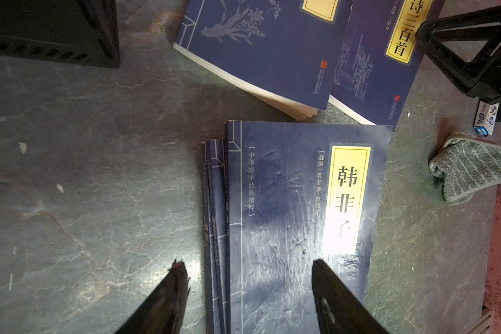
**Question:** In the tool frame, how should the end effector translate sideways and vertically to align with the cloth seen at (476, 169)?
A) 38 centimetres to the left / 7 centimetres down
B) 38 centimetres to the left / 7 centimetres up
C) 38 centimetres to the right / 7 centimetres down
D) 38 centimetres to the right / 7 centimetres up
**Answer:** C

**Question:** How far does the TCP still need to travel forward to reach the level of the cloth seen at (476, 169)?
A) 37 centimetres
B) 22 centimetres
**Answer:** B

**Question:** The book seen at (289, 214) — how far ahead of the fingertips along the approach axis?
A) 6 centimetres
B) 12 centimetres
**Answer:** A

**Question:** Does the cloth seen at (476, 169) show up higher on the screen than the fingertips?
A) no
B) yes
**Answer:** B

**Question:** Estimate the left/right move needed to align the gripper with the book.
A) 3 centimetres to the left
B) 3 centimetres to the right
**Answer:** B

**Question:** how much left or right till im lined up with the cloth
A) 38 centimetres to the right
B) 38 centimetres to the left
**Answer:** A

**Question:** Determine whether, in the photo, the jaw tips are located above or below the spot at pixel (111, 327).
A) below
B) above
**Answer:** B

